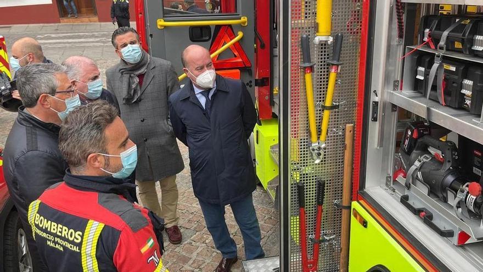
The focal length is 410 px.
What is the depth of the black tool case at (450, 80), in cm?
184.9
